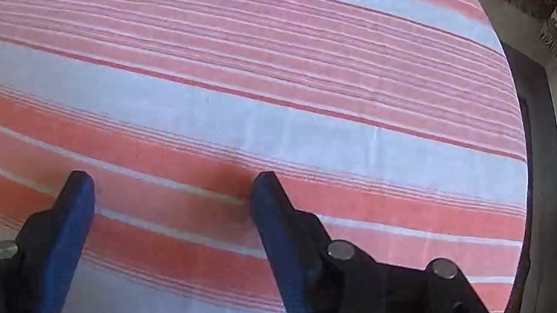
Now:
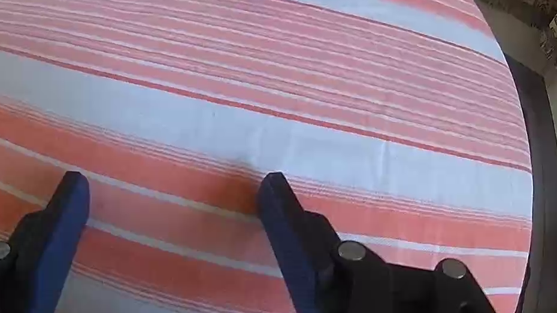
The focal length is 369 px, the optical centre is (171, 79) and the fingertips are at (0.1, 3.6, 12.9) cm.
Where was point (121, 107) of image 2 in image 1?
[119, 94]
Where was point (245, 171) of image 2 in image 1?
[239, 157]
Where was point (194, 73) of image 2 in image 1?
[189, 61]
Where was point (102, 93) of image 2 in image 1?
[99, 80]
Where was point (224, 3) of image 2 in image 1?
out of view
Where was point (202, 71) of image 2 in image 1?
[197, 58]
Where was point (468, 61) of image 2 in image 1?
[464, 49]
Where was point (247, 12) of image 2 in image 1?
[243, 1]
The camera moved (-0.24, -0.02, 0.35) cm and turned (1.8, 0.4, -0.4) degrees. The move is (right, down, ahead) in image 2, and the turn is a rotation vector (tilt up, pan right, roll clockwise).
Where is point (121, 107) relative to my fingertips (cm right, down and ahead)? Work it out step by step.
Match in image 1: (119, 94)
Lens distortion: small
Without the rotation = (119, 94) rotated by (-1.8, -0.4, 0.4) degrees = (116, 105)
Shift in x = 116 − 121 = -5 px, too small to triangulate
Estimated depth ≈ 13.8 cm
Right of the camera = (x − centre x) × depth ÷ focal length = (121 − 171) × 13.8 ÷ 369 = -1.9 cm
Down from the camera = (y − centre y) × depth ÷ focal length = (107 − 79) × 13.8 ÷ 369 = 1.0 cm
From the fingertips = (right, down, depth) − fingertips = (-1.9, 1.0, 13.8) − (0.1, 3.6, 12.9) = (-2.0, -2.6, 0.9) cm
Between the fingers? no
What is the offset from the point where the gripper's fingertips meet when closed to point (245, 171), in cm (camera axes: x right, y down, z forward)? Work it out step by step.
Match in image 1: (239, 157)
Lens distortion: small
Without the rotation = (239, 157) rotated by (-1.8, -0.4, 0.4) degrees = (236, 170)
Shift in x = 236 − 245 = -9 px, too small to triangulate
Estimated depth ≈ 12.0 cm
Right of the camera = (x − centre x) × depth ÷ focal length = (245 − 171) × 12.0 ÷ 369 = 2.4 cm
Down from the camera = (y − centre y) × depth ÷ focal length = (171 − 79) × 12.0 ÷ 369 = 3.0 cm
From the fingertips = (right, down, depth) − fingertips = (2.4, 3.0, 12.0) − (0.1, 3.6, 12.9) = (2.3, -0.6, -0.9) cm
Between the fingers? maybe
